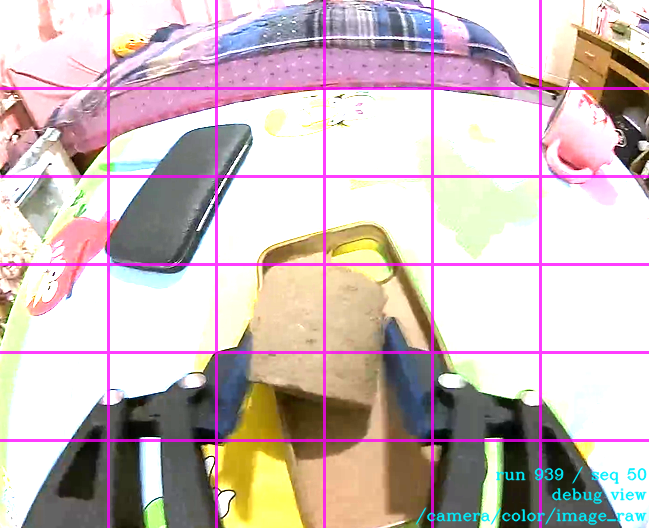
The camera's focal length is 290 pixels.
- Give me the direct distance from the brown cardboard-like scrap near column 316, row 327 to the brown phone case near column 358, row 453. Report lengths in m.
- About 0.058 m
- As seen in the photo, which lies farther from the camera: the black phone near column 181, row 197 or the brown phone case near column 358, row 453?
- The black phone
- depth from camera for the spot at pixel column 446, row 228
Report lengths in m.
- About 0.164 m
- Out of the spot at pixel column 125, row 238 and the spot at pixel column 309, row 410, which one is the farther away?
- The spot at pixel column 125, row 238
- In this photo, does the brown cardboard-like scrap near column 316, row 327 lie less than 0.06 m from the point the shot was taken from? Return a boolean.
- False
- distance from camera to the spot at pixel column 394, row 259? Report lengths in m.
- About 0.149 m
